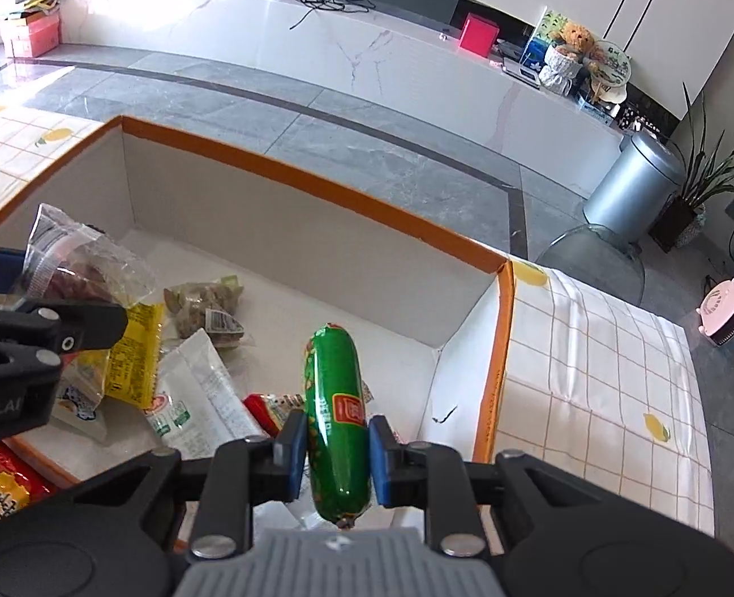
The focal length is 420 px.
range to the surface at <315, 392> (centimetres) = 14.1
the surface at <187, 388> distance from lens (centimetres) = 22.8
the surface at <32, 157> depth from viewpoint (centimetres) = 35.1
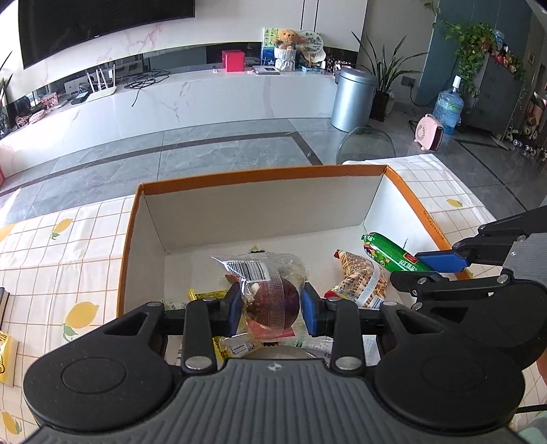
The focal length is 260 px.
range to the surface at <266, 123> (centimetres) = 147.3
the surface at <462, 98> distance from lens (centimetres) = 173.0
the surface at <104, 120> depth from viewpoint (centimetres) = 115.4
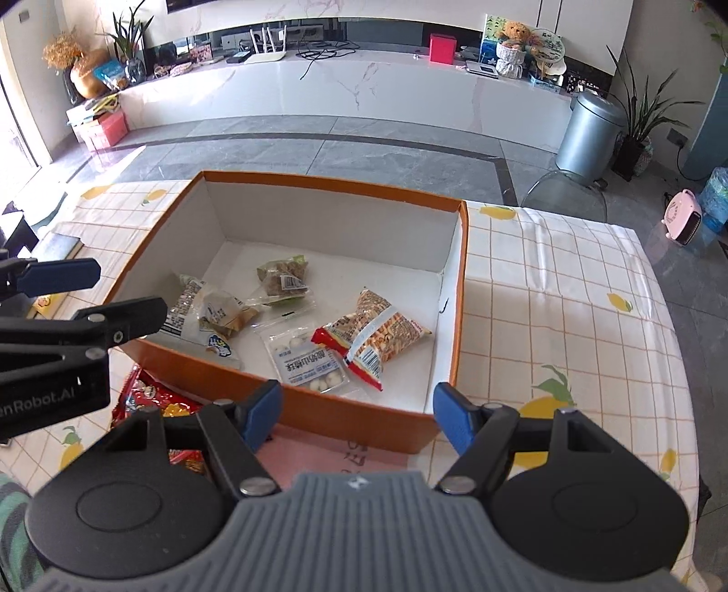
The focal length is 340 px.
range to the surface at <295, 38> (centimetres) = 129.3
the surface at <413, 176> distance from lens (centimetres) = 117.8
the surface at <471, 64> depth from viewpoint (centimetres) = 123.6
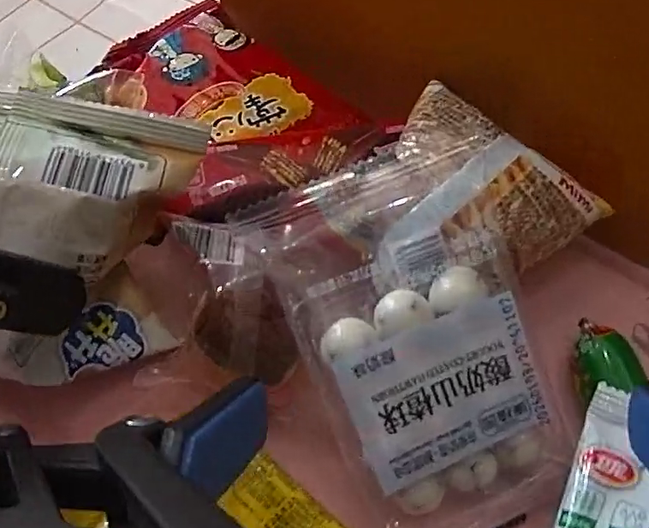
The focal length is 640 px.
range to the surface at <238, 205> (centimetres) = 21.7
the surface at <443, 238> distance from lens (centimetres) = 20.0
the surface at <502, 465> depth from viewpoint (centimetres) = 18.4
